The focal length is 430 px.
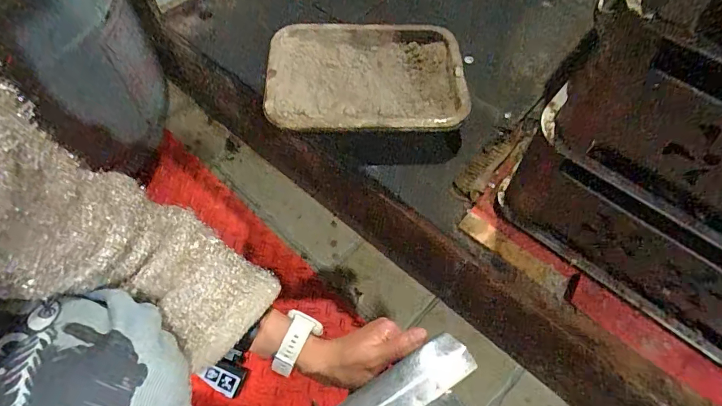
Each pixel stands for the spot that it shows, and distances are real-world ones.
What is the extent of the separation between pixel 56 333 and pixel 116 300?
42 mm

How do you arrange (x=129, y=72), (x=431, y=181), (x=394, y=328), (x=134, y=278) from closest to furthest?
(x=134, y=278) < (x=394, y=328) < (x=431, y=181) < (x=129, y=72)

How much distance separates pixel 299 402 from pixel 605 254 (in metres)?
0.426

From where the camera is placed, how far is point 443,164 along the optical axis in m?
0.546

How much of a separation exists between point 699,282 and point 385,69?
1.444ft

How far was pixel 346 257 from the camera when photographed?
2.250 ft

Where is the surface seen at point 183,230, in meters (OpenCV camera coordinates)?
(-0.168, 0.026, 0.406)

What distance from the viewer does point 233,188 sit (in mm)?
763

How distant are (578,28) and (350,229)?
435mm

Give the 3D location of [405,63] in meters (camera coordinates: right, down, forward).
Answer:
(0.064, -0.200, 0.614)

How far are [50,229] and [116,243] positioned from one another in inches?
2.41

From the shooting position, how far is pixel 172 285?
38.7cm

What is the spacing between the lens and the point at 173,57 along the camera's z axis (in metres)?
0.709

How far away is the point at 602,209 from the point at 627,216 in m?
0.022

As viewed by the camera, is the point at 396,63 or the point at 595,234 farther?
the point at 396,63

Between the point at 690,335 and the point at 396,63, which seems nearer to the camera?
the point at 690,335

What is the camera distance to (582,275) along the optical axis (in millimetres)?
474

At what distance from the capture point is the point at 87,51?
523mm

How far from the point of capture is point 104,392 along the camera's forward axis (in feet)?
0.894

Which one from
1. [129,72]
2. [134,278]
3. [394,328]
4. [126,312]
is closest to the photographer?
[126,312]

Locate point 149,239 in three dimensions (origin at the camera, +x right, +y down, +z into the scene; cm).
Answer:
(-18.6, 3.2, 37.8)

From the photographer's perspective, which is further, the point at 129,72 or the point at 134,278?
the point at 129,72

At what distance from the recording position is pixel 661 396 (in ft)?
1.435
